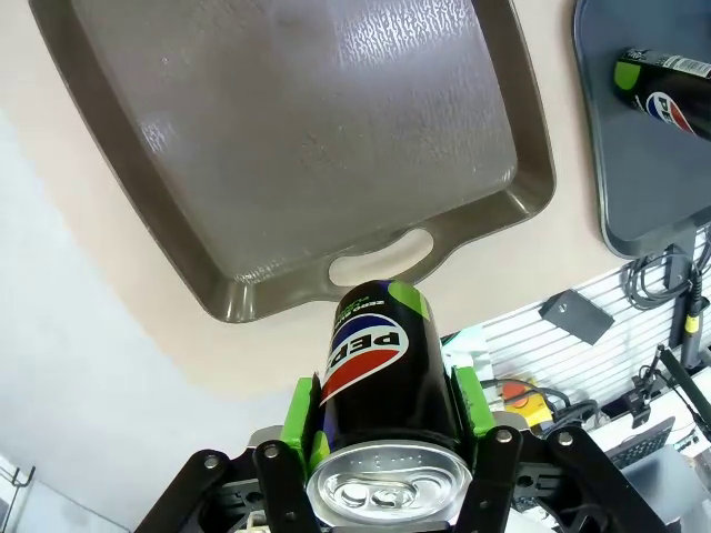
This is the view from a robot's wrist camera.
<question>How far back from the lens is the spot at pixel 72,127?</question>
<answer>That's 24.2 cm.</answer>
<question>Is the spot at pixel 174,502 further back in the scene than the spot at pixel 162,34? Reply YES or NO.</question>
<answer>NO.</answer>
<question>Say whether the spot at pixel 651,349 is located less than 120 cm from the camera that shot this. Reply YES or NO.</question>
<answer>YES.</answer>
